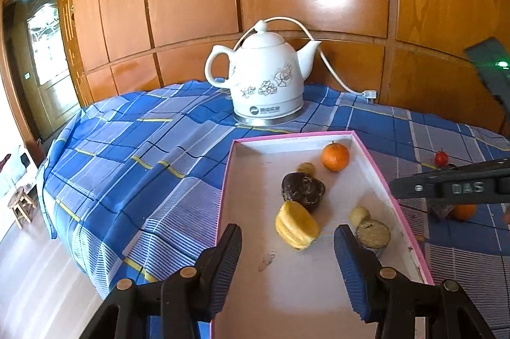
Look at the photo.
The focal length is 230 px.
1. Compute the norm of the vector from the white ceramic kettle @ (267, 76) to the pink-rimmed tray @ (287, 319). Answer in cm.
35.8 cm.
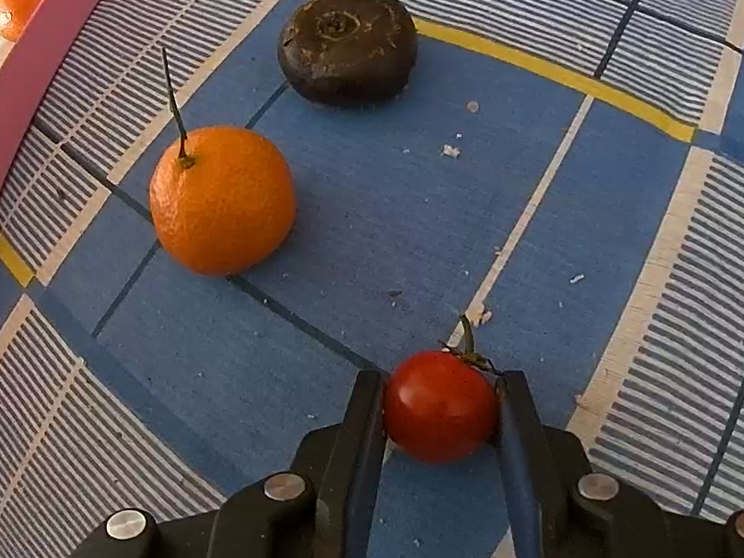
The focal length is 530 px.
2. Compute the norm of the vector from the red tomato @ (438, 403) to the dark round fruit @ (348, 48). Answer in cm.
10.5 cm.
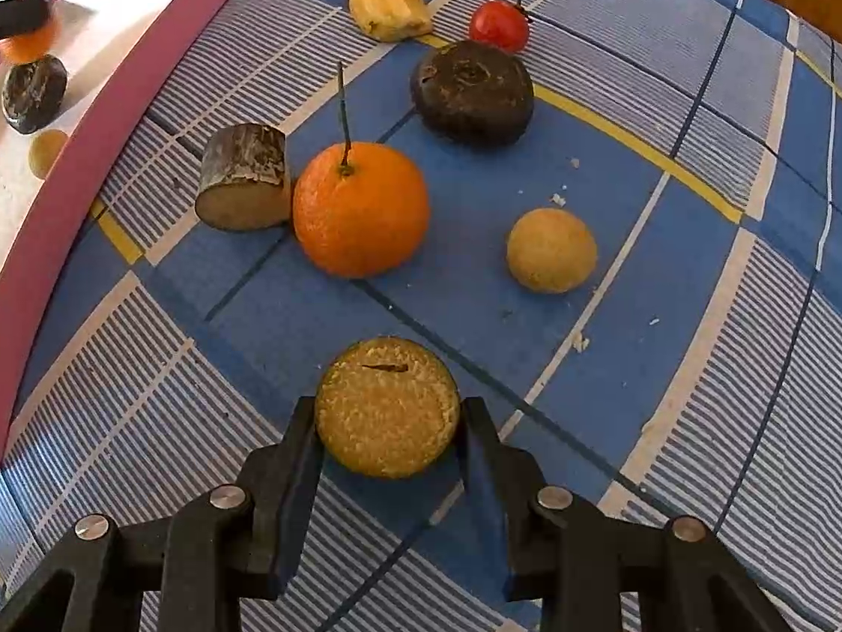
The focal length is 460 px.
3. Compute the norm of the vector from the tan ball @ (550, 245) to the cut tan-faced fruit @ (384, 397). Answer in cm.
6.3 cm.
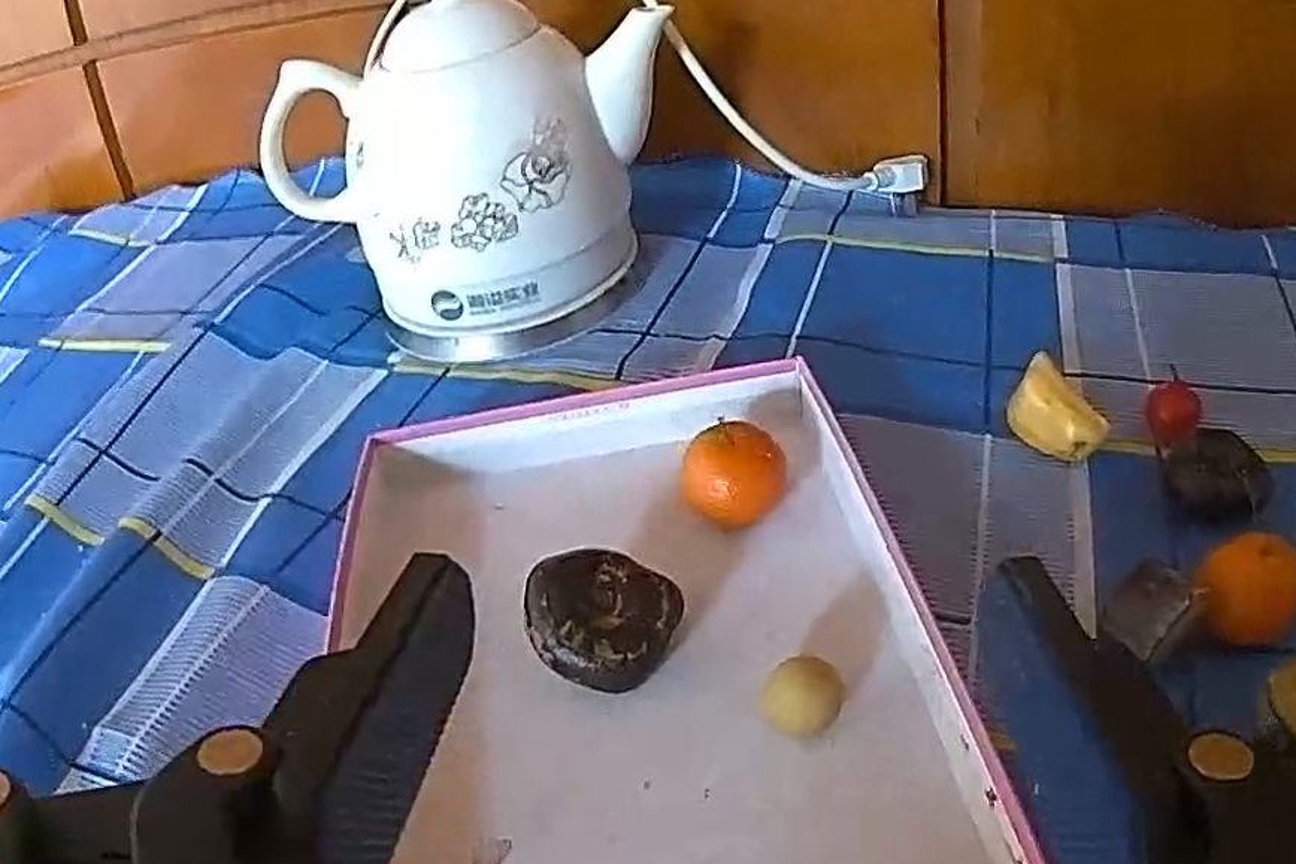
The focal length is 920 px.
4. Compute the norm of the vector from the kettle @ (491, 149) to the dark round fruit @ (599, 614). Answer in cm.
23.2 cm.
